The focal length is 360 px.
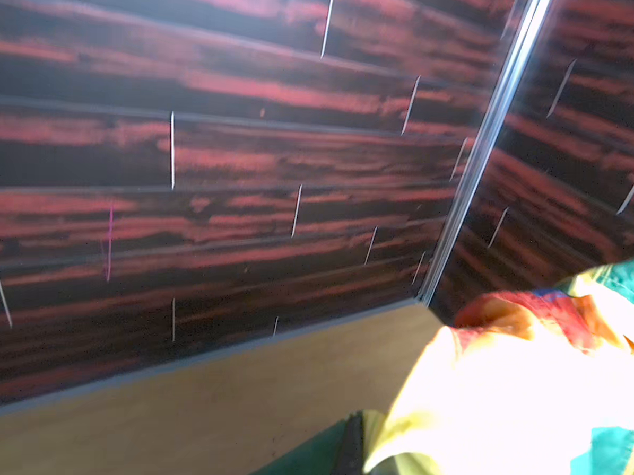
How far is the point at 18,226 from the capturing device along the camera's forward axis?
20.17 inches

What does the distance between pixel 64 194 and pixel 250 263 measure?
1.051 ft

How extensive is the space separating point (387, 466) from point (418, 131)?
75.6 centimetres

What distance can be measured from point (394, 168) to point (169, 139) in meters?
0.456

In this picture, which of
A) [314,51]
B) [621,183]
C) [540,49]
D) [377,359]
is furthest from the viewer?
[377,359]

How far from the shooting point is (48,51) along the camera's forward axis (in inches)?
16.66

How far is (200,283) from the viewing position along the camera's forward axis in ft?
2.320

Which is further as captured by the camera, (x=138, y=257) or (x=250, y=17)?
(x=138, y=257)

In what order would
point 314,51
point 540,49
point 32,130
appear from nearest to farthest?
point 32,130 → point 314,51 → point 540,49

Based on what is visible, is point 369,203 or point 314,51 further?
point 369,203

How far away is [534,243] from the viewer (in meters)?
0.772

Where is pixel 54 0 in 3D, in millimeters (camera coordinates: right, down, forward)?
(-275, -236, 404)

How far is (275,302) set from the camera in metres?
0.831

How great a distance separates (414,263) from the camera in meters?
1.005

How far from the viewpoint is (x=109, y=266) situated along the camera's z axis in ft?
1.979

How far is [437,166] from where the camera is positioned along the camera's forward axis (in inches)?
33.14

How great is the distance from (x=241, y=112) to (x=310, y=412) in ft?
1.845

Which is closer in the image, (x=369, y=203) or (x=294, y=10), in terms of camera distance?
(x=294, y=10)

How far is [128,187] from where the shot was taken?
21.50 inches

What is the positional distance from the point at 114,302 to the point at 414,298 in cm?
80.7

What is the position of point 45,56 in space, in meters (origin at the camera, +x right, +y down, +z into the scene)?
(-0.298, -0.189, 0.426)

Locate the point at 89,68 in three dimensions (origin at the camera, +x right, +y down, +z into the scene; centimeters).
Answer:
(-26.5, -18.8, 44.7)

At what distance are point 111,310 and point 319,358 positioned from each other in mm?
447
